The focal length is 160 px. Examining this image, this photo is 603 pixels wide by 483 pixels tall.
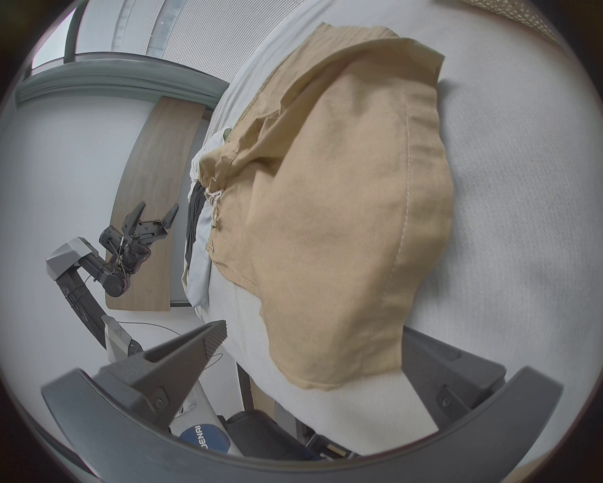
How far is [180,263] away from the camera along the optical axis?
2.756 ft

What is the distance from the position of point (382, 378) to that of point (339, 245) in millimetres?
96

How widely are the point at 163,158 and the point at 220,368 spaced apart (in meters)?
1.505

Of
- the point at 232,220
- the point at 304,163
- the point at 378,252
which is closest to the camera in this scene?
the point at 378,252

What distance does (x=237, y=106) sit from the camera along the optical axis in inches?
16.49

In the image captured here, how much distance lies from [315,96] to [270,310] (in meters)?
0.152

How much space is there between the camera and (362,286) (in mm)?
61

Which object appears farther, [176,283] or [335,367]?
[176,283]

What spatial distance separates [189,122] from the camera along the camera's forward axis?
0.896m

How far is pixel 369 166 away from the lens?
0.219 feet

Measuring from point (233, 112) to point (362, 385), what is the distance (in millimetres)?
691

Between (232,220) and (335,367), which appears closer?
(335,367)

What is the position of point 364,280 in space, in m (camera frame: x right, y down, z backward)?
(0.025, 0.015, -0.061)

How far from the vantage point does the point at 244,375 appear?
103.8 centimetres

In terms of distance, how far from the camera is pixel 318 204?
0.255ft

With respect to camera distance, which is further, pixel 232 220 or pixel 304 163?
pixel 232 220

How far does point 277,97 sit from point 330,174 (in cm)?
25.2

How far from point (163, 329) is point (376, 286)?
120.4 centimetres

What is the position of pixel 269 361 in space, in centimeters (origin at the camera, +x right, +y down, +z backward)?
(-3.9, 14.9, -17.4)

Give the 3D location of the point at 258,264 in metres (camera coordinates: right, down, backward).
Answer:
(-0.029, 0.015, -0.110)

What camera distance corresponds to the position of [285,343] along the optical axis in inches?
3.50

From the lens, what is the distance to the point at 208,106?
96.4 centimetres

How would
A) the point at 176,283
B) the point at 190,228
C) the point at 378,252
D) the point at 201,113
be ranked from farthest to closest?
1. the point at 201,113
2. the point at 176,283
3. the point at 190,228
4. the point at 378,252
